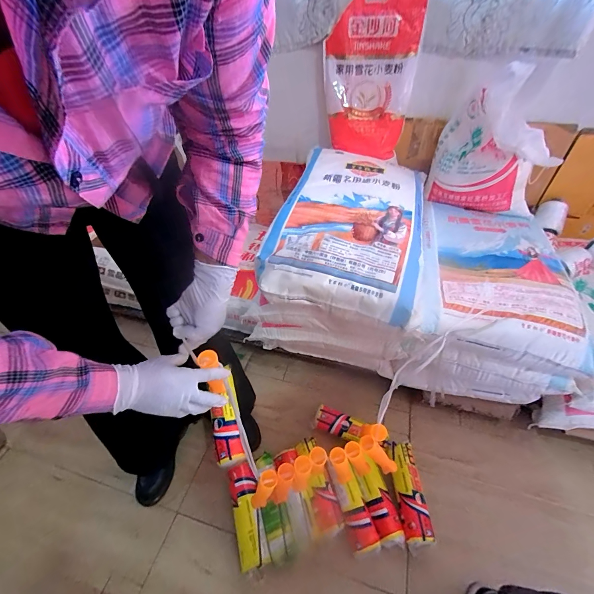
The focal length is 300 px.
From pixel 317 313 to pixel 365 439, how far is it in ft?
1.016

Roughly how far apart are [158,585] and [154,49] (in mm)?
995

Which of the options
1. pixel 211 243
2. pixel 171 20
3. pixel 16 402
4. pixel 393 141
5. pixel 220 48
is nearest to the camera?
pixel 171 20

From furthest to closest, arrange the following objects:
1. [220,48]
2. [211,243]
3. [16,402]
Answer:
[211,243], [16,402], [220,48]

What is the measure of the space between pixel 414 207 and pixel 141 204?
71.6 centimetres

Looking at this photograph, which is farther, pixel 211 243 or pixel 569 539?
pixel 569 539

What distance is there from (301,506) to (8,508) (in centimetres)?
77.2

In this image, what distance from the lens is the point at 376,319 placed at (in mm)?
692

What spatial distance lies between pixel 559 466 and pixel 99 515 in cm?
126.5

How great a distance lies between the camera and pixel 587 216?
1.140 meters

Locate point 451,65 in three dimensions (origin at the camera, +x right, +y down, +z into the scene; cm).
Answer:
(49.4, -74.1, 95.2)

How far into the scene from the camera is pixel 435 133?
3.395 feet

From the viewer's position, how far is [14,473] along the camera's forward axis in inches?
32.61

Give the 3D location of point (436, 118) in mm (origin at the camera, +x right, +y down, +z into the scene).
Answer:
(479, -612, 1021)

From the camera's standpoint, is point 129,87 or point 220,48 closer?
point 129,87

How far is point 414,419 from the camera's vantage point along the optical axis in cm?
93.4

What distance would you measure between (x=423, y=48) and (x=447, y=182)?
16.10 inches

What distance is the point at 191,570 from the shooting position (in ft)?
2.348

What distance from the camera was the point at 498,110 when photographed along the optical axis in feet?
2.783

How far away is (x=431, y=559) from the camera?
28.52 inches

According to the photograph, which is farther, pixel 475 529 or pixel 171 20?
pixel 475 529

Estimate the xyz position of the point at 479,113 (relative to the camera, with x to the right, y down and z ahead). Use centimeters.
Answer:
(54.3, -54.6, 88.4)

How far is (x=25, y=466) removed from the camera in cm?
83.9
